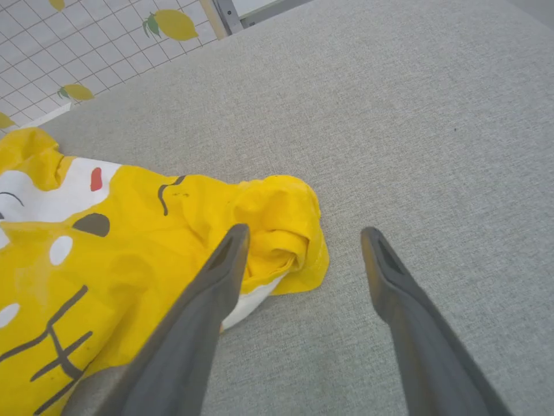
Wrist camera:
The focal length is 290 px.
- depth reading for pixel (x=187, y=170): 24.0 cm.
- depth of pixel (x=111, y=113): 31.6 cm.
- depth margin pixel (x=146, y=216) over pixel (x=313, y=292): 3.6 cm.
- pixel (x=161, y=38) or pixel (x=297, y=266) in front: Pixel (x=297, y=266).
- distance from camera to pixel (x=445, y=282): 16.2 cm.
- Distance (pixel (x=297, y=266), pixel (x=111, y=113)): 28.2 cm.
